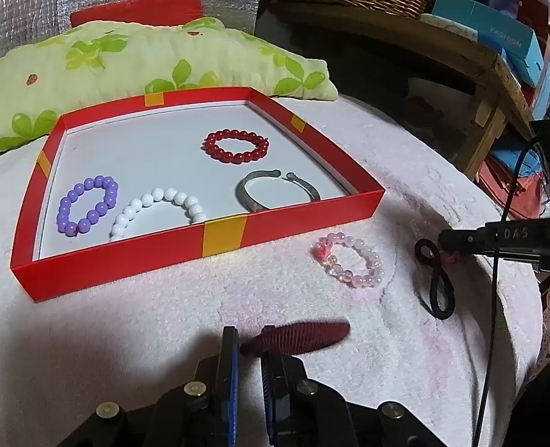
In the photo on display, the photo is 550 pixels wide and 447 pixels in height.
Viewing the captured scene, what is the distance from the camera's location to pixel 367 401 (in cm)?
11.8

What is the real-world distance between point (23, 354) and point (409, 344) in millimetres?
229

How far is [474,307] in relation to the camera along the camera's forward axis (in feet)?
0.607

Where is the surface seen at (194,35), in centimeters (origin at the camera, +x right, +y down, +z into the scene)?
(-11.4, -30.3, 35.6)

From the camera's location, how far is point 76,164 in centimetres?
21.7

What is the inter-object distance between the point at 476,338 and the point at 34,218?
1.126 feet

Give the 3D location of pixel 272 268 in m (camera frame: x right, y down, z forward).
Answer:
(-0.001, 0.027, 0.171)

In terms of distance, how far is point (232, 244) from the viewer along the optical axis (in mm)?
169

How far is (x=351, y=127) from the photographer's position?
16.82 inches

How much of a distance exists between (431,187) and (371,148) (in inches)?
3.97

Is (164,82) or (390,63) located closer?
(164,82)

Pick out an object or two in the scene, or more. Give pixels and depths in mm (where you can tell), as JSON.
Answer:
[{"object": "red cardboard tray", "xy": [136, 264], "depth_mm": 141}, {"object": "pale pink towel", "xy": [18, 360], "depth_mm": 88}, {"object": "dark maroon fabric hair band", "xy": [297, 337]}, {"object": "grey metal bangle", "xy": [277, 189]}]

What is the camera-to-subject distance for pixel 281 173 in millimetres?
239

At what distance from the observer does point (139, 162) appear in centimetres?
22.8

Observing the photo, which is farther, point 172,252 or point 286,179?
point 286,179

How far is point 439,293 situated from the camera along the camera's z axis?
185 millimetres

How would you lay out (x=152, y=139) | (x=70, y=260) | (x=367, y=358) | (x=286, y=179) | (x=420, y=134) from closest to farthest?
(x=70, y=260) < (x=367, y=358) < (x=286, y=179) < (x=152, y=139) < (x=420, y=134)

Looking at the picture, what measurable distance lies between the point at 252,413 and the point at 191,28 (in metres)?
0.524
